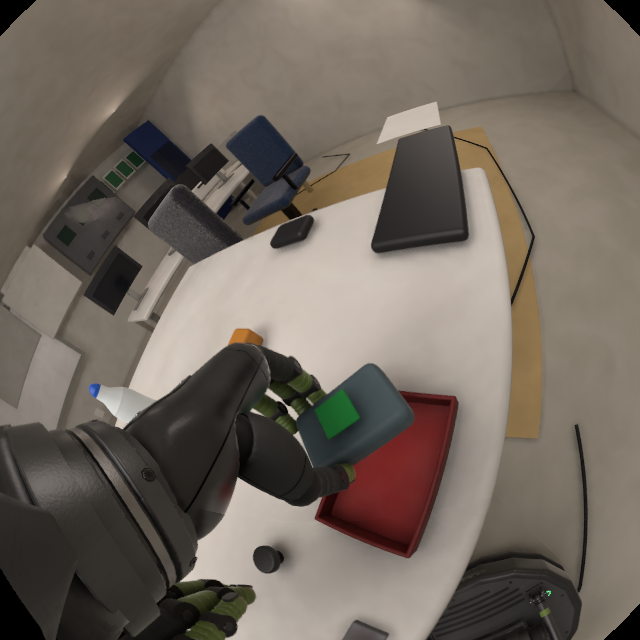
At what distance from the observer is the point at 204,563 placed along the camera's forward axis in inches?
10.46

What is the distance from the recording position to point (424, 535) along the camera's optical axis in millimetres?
171

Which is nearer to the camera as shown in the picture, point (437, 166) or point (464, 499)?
point (464, 499)

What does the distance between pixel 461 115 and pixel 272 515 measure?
3460 millimetres

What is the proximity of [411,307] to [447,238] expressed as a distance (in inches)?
4.54

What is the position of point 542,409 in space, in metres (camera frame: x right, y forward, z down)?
(0.790, 0.634, 0.318)

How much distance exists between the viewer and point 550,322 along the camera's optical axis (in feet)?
2.452

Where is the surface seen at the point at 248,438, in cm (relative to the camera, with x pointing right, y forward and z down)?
(-2.7, 8.6, 4.4)

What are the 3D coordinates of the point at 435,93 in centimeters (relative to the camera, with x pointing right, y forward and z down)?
(141.9, 206.5, -278.3)

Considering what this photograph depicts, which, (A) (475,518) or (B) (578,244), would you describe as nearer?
(A) (475,518)

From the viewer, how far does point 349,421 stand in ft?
0.501

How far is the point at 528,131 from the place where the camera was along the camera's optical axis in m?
1.248

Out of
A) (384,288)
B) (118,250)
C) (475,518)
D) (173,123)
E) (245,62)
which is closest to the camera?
(475,518)

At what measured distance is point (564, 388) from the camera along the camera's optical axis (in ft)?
1.996

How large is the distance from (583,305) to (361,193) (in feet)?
6.233

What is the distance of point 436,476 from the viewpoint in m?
0.180

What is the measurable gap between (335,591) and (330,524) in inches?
3.89

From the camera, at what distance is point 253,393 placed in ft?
0.358

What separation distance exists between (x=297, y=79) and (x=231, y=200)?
10.072ft

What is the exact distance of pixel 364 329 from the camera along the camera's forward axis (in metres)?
0.350

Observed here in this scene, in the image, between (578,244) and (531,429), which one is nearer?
(531,429)

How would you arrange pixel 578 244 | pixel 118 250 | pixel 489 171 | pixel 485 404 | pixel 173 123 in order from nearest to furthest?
pixel 485 404 < pixel 578 244 < pixel 489 171 < pixel 118 250 < pixel 173 123

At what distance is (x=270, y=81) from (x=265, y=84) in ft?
0.318
